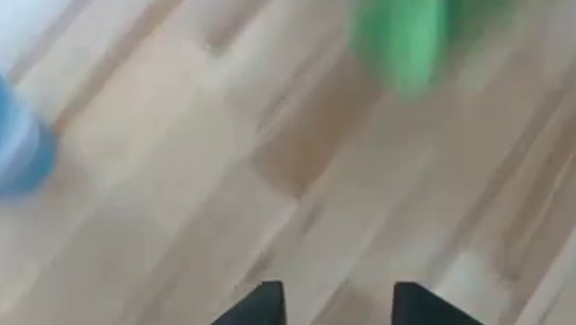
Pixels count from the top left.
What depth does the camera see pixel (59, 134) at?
Pixel (59, 134) sits about 0.329 m away.

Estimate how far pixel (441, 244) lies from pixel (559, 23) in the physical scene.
They're about 0.162 m apart.

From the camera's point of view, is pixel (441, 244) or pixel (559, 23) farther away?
pixel (559, 23)

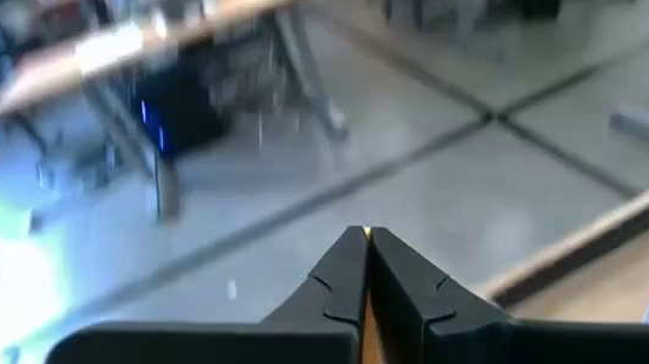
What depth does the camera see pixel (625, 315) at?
Pixel (625, 315) sits about 0.404 m away.

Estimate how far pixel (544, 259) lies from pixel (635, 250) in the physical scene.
They're about 0.104 m apart.

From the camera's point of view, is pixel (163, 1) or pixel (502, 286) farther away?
pixel (163, 1)

